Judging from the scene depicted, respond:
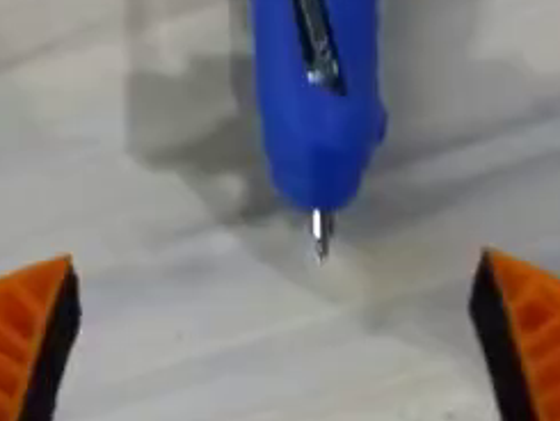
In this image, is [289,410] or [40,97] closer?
[40,97]

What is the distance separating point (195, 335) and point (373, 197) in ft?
0.339

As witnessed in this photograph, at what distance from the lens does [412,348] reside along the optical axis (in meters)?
0.388

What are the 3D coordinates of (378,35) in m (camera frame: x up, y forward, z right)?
(0.065, 0.316, 0.036)

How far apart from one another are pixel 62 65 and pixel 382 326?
18.2cm

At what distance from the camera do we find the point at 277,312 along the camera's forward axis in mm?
380

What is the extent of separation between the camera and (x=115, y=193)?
36.1 cm

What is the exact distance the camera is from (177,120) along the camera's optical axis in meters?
0.352

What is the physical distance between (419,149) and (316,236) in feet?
0.193

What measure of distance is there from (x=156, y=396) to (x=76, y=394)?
3.8 cm

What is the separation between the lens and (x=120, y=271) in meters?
0.373

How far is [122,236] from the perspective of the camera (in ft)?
1.206

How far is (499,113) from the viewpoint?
0.354 m

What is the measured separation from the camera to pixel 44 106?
1.143 feet

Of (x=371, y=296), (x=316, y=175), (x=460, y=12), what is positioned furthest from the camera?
(x=371, y=296)

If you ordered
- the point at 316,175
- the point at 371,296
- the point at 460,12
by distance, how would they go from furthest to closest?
the point at 371,296 → the point at 460,12 → the point at 316,175

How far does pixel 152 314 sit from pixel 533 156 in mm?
182

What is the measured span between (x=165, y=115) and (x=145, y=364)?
0.119m

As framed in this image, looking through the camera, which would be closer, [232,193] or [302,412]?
[232,193]

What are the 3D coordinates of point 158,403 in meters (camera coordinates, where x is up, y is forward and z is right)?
(-0.092, 0.394, -0.058)

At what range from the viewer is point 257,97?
0.349 metres

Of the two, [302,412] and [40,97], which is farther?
[302,412]

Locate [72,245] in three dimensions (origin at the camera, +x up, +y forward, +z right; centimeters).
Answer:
(-1.6, 36.8, -9.2)
